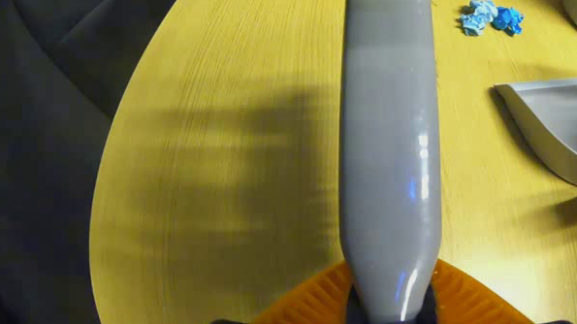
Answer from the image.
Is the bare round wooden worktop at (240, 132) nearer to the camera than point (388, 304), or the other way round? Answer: In this photo, of point (388, 304) and the bare round wooden worktop at (240, 132), the one closer to the camera is point (388, 304).
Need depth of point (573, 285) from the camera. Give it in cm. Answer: In camera coordinates, point (573, 285) has a depth of 16.2 centimeters.
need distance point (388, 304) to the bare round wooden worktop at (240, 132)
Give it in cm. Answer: Point (388, 304) and the bare round wooden worktop at (240, 132) are 20.2 centimeters apart.
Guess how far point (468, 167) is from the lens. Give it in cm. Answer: From the viewpoint of this photo, point (468, 167) is 22.5 centimeters away.
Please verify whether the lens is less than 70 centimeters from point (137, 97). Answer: yes
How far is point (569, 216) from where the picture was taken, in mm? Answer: From the lens, point (569, 216) is about 187 millimeters away.
